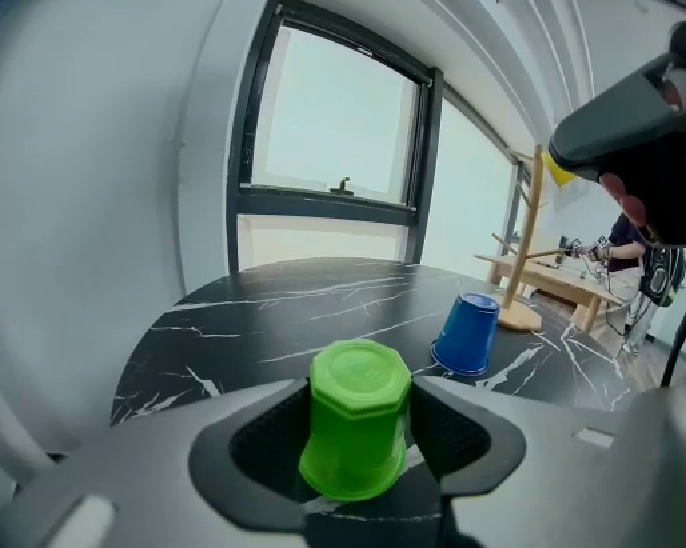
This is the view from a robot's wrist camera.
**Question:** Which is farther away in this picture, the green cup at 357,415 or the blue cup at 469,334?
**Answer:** The blue cup.

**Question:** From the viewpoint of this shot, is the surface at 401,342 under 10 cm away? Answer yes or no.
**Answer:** No.

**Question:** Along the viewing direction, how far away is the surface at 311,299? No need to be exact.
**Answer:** 35 cm.

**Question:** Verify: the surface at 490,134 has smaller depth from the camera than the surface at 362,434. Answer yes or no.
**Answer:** No.

